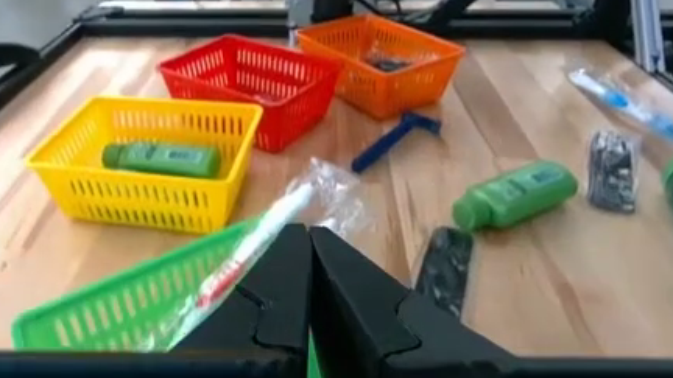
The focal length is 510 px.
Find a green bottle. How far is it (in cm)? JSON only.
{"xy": [500, 203], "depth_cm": 35.6}
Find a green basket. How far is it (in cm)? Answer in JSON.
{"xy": [106, 316], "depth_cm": 26.4}
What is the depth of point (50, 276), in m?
0.34
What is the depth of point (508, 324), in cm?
29.8
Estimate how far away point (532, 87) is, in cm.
56.4
